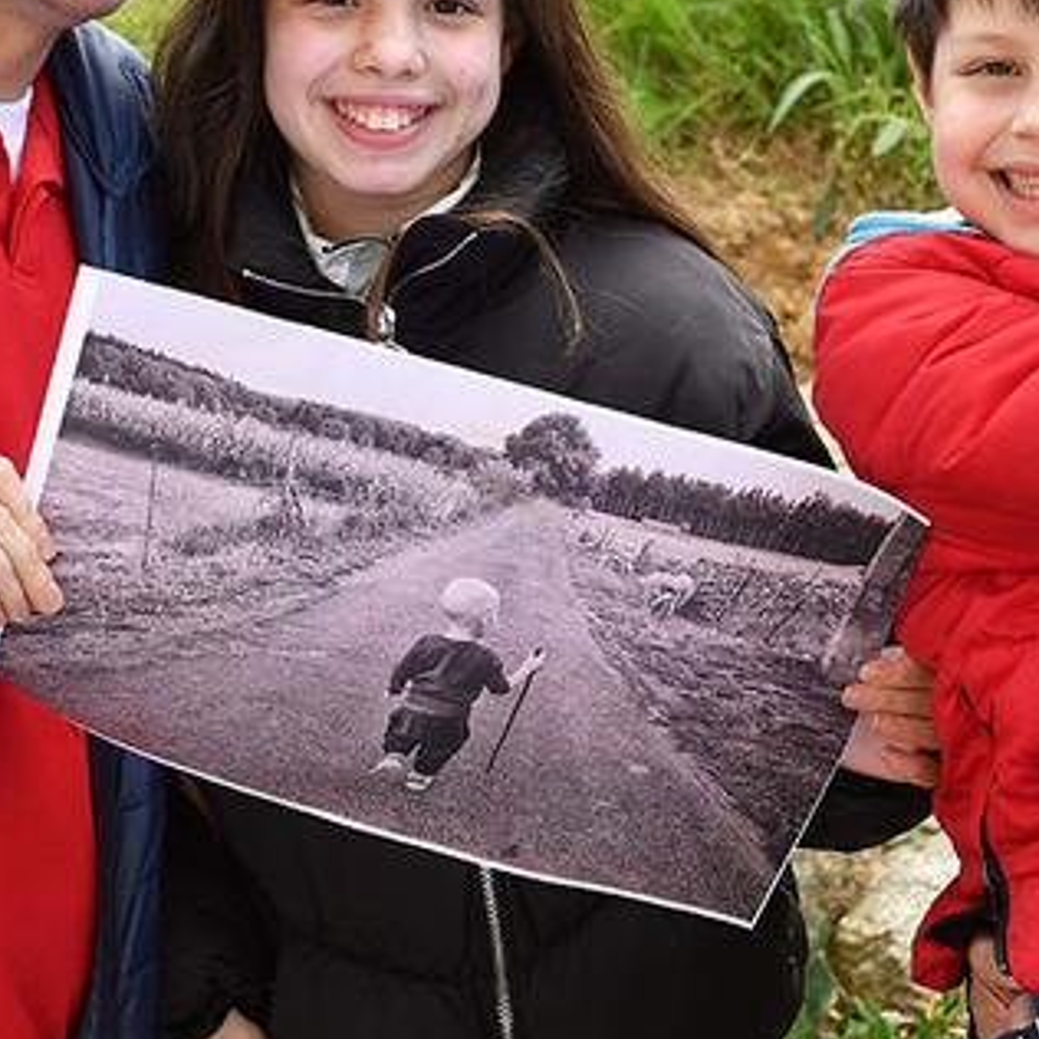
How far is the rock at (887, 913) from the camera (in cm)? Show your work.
Edge pixels: (924, 825), (887, 1001)
Physical size ~ 26.5 cm
Apparent size = sqrt((924 - 887)**2 + (1001 - 825)**2) = 180 px
Focal length ~ 2600 px
Distance = focal length * physical size / apparent size = 2600 * 26.5 / 180 = 382.8 cm
